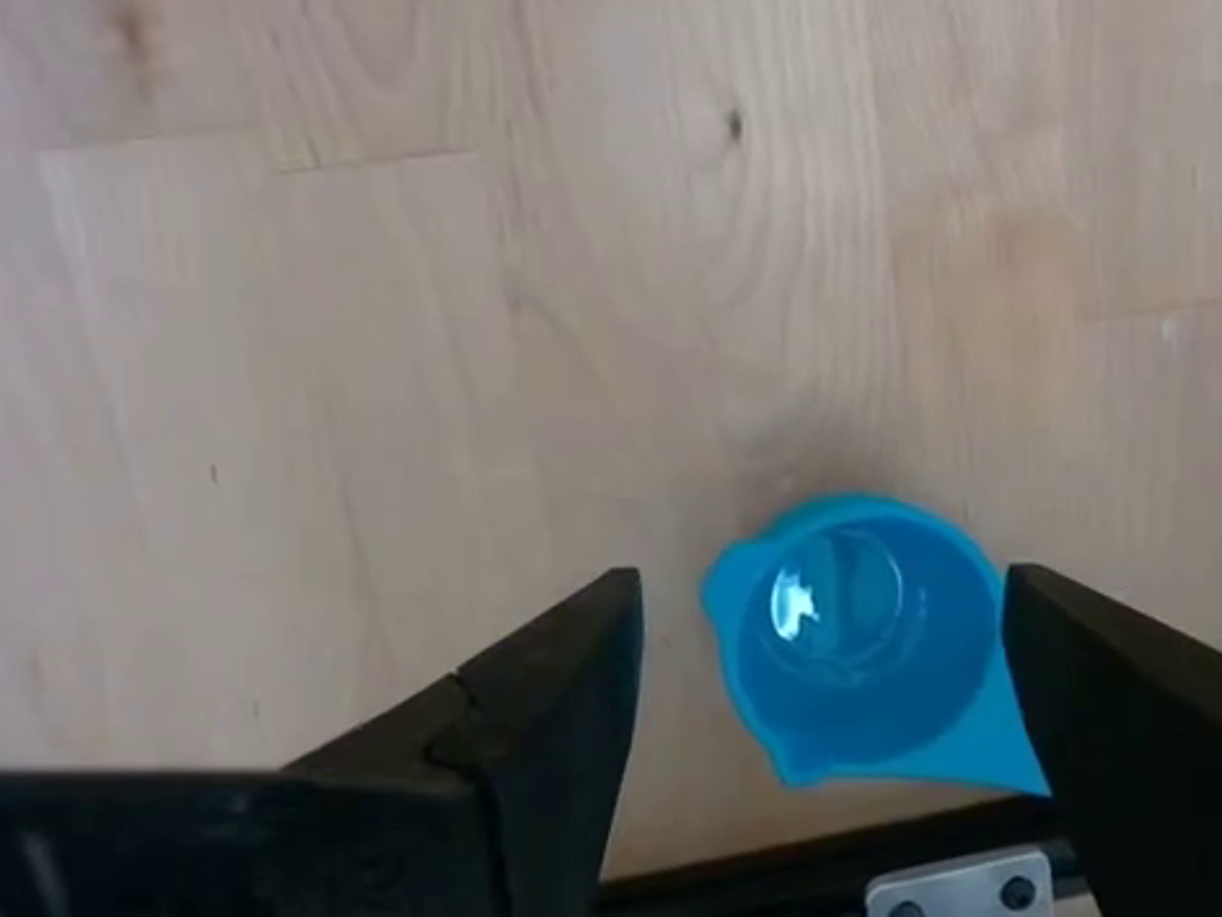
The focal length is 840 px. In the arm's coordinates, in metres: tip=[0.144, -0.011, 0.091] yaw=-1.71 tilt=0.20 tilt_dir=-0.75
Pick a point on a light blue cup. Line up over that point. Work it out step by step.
Light blue cup: at (853, 602)
Spot straight below the gripper: (733, 451)
Offset right in the image ≈ 0.032 m
Offset up in the image ≈ -0.040 m
Image right, in the arm's axes = (cos(yaw), sin(yaw)) = (cos(-1.71), sin(-1.71)) = (-0.139, -0.990)
Image up, in the arm's axes = (-sin(yaw), cos(yaw)) = (0.990, -0.139)
Move = offset right × image right + offset up × image up = 0.032 × (-0.139, -0.990) + (-0.040) × (0.990, -0.139) = (-0.044, -0.026) m
Goal = tip + move = (0.144, -0.011) + (-0.044, -0.026) = (0.100, -0.037) m
Length of the move = √((-0.044)² + (-0.026)²) = 0.051 m
Lined up to begin with (within 0.02 m)? 0.051 ≥ 0.02, so no
